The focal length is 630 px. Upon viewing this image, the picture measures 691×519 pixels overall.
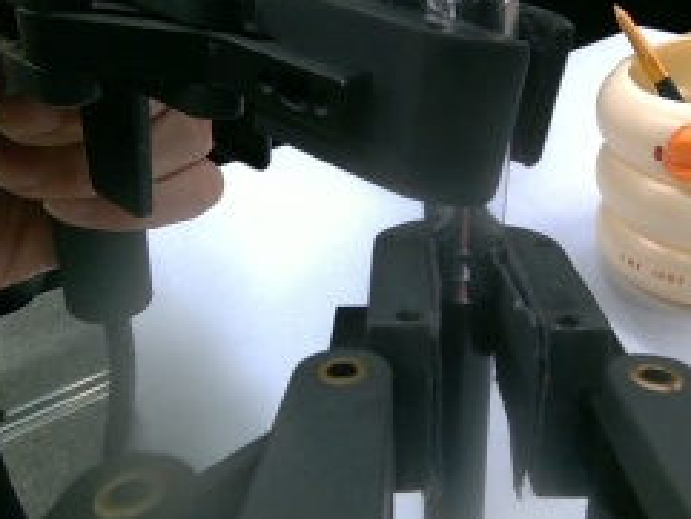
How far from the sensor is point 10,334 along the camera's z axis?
1.821m

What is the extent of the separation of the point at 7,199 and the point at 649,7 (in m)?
1.100

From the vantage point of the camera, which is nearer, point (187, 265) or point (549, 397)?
point (549, 397)

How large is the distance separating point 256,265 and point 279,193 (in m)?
0.089

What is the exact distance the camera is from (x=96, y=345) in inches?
66.12

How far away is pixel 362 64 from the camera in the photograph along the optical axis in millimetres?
84

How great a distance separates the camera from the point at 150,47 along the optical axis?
93 mm

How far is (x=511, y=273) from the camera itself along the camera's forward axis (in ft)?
0.287

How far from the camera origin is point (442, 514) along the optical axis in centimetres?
9.7

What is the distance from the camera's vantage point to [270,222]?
16.95 inches

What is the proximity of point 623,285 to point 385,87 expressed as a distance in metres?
0.257

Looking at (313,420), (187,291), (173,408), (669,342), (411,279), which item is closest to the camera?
(313,420)

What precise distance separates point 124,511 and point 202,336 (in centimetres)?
29.8

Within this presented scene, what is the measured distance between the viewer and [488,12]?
76 mm

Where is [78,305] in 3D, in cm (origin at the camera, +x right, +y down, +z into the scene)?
(-7.4, 1.3, 18.3)

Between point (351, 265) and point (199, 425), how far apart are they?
0.125m

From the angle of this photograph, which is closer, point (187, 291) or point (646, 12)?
point (187, 291)

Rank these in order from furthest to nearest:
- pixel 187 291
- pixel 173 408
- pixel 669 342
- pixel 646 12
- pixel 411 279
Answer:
pixel 646 12, pixel 187 291, pixel 173 408, pixel 669 342, pixel 411 279

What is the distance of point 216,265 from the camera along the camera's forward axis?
404 millimetres

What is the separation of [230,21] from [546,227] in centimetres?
29.2

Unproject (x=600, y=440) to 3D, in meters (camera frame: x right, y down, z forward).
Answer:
(0.029, 0.021, 0.069)

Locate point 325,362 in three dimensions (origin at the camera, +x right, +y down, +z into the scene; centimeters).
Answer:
(-0.2, 1.2, 7.3)
